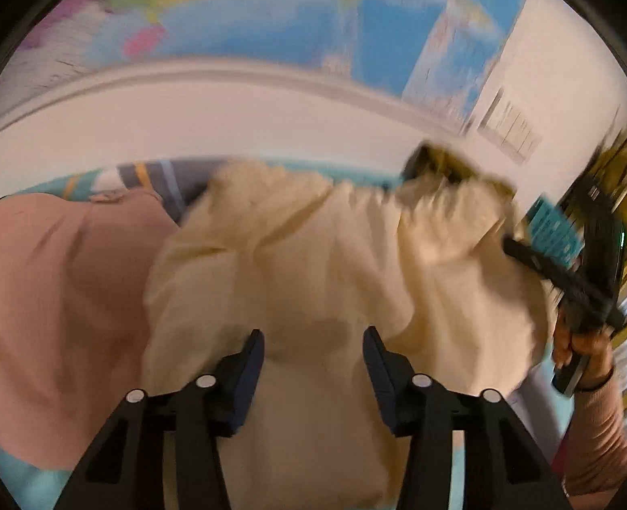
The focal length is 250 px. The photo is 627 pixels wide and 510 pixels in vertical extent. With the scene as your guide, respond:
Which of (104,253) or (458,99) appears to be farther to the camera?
(458,99)

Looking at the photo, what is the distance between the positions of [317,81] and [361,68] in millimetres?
51

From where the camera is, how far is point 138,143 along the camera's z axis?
0.189 metres

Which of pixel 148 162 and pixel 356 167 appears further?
pixel 356 167

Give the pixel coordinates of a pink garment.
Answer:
[56,300]

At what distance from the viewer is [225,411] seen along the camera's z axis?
0.062 metres

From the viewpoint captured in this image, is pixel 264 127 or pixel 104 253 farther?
pixel 264 127

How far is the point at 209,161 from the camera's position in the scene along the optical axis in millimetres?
239

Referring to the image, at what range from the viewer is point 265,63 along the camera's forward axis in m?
0.179

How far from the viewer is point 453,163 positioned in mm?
307

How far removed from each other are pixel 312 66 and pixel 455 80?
0.198m

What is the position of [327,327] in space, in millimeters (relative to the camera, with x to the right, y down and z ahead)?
(8, 41, 136)

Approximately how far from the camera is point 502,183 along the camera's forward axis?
0.420 metres

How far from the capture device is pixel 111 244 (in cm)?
13.2

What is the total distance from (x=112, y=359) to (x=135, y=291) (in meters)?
0.045

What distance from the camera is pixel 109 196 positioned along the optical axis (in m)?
0.179

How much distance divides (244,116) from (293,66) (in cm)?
7.2

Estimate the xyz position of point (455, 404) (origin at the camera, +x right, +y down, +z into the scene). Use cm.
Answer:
(4.6, 4.7, 5.9)

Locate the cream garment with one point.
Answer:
[332,269]
